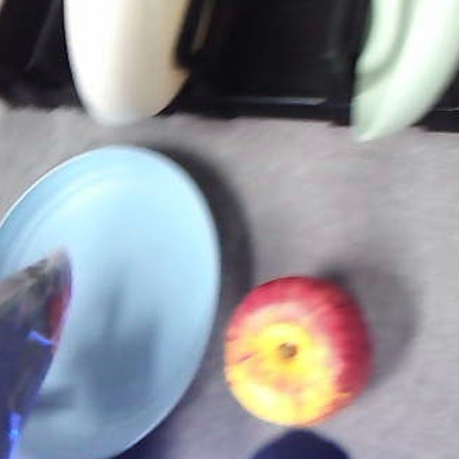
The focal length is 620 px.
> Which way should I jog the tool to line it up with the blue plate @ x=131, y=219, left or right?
Left.
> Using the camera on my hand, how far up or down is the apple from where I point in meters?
Down: 0.130 m.
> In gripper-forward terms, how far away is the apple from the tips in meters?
0.142 m.
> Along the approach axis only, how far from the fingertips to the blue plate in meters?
0.268 m.
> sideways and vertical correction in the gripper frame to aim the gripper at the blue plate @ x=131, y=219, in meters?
Left: 0.109 m, down: 0.128 m.
